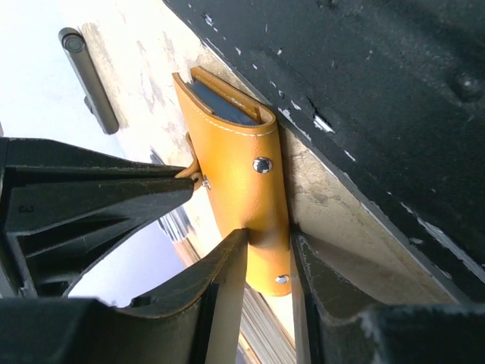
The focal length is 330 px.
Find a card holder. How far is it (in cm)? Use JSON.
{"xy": [233, 132], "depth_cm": 11.6}
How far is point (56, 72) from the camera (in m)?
0.590
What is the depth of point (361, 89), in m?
0.072
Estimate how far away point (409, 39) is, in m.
0.057
